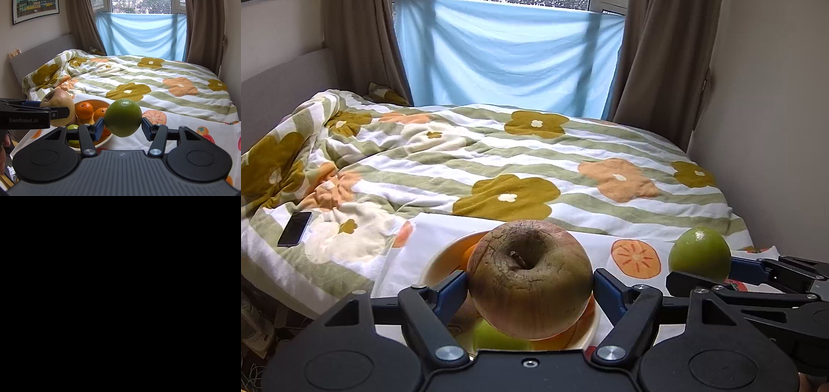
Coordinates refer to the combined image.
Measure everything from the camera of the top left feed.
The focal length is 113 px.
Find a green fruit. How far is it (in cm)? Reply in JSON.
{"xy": [122, 117], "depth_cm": 12.5}
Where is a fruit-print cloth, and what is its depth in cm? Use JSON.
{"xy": [192, 123], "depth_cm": 30.0}
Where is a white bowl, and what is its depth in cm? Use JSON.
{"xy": [104, 142], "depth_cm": 25.1}
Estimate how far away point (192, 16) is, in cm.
88.9
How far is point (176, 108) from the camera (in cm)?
61.2
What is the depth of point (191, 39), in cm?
105.6
